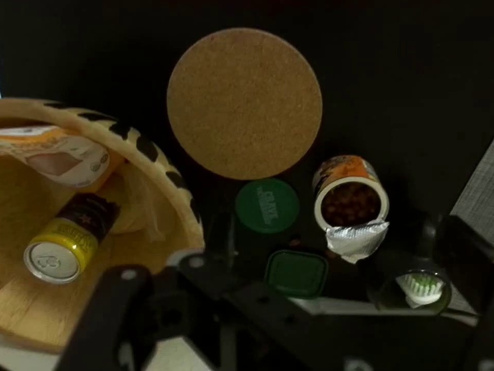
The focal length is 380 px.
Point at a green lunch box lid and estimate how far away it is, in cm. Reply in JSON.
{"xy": [297, 273], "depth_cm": 56.7}
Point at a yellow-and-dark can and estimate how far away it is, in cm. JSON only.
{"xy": [71, 237], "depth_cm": 37.5}
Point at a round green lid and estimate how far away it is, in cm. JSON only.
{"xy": [267, 205], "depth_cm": 51.2}
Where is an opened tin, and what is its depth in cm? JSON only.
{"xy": [344, 167], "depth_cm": 44.3}
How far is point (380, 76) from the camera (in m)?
0.428
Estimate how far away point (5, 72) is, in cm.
44.9
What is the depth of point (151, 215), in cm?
46.2
